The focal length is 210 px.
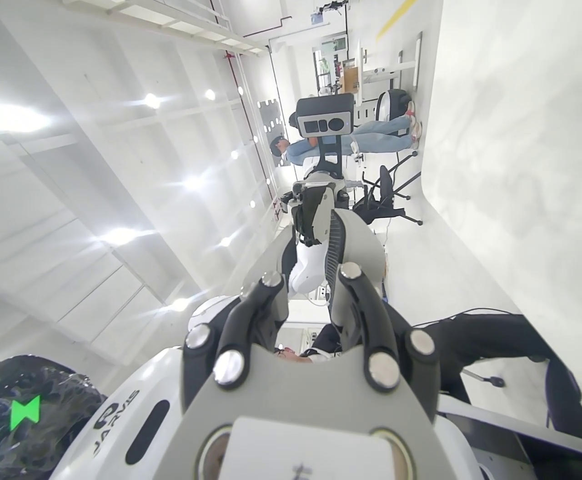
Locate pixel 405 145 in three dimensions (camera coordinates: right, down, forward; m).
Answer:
(1.117, -0.905, 2.313)

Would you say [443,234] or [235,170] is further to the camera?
[235,170]

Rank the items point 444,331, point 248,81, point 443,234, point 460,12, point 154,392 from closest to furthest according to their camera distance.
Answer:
1. point 460,12
2. point 154,392
3. point 444,331
4. point 443,234
5. point 248,81

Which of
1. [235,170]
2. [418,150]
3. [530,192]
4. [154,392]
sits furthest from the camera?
[235,170]

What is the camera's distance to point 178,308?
371.1 cm

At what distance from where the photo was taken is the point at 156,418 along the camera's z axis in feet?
1.046

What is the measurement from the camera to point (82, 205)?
2.677m

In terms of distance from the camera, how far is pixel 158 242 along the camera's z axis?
11.212 ft

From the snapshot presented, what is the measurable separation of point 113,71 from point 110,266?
2.896 m

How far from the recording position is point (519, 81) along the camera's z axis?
6.93 inches

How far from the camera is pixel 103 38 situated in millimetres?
2922

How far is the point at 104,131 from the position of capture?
2835 mm

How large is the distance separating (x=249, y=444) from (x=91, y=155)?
4090 mm

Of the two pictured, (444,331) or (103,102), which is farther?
(103,102)

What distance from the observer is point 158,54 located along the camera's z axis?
361.9cm

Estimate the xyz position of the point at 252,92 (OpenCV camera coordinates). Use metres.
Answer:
(-1.612, -3.826, 5.825)

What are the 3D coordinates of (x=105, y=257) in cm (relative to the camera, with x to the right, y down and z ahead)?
(-285.0, 46.9, 284.8)

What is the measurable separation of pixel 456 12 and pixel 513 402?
5.895 ft

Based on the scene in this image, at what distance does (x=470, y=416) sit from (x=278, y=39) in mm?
7033

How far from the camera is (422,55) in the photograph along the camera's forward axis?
6.613ft

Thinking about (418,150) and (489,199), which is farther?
(418,150)

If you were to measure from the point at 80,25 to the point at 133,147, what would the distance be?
162.0cm

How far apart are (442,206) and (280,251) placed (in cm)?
32.8
